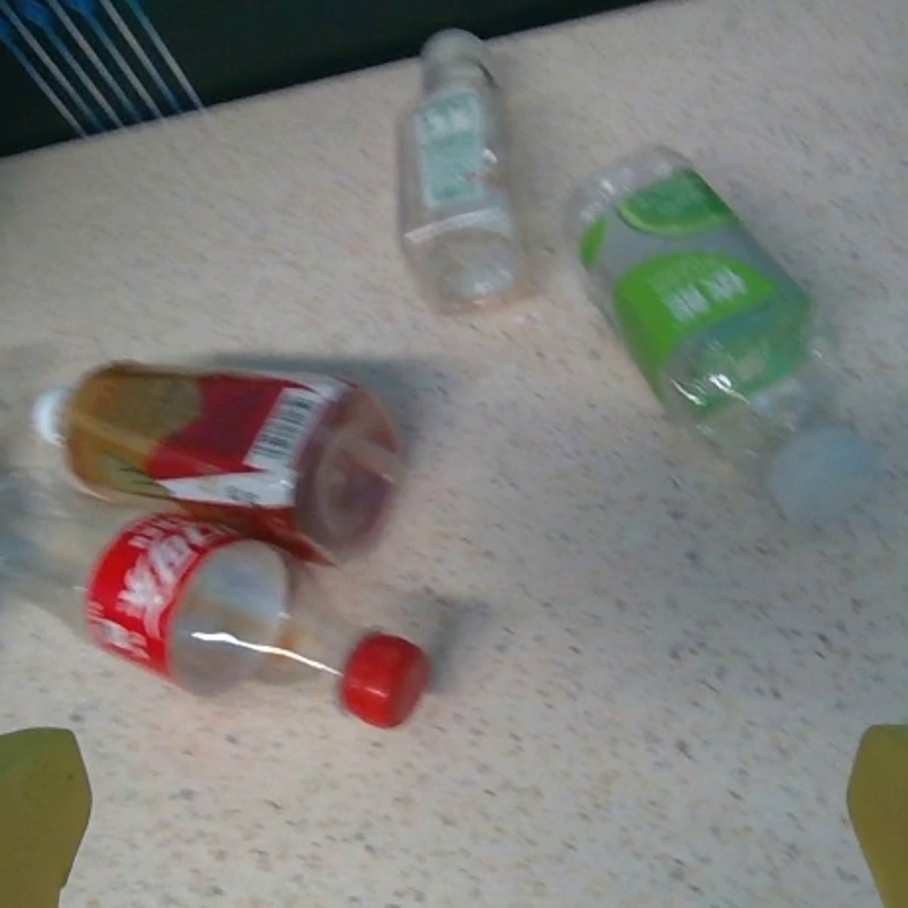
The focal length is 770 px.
Q: Direction check: does moving the red cap seen at (387, 674) to the bottle seen at (712, 320) mean going left or right in the image?
a: left
b: right
A: b
Q: When the bottle seen at (712, 320) is moved to the red cap seen at (387, 674), is the motion up or down in the image?
a: down
b: up
A: a
